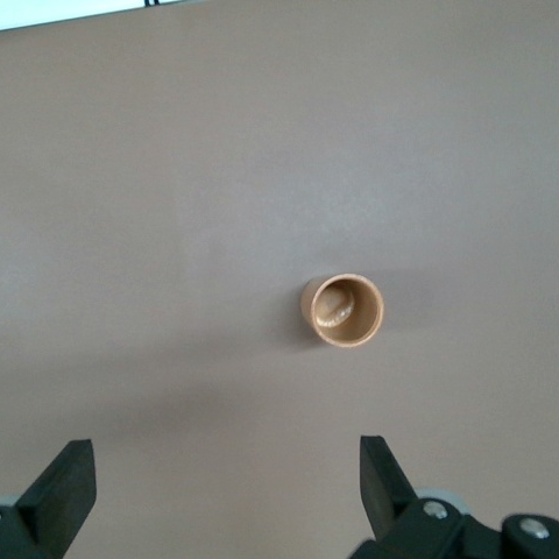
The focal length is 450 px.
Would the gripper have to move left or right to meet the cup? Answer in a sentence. Horizontally, the cup is offset from the gripper to the right.
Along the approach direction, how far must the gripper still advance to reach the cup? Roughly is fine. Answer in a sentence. Moving straight along its axis, the tool tip reaches the level of the cup after 43 cm.
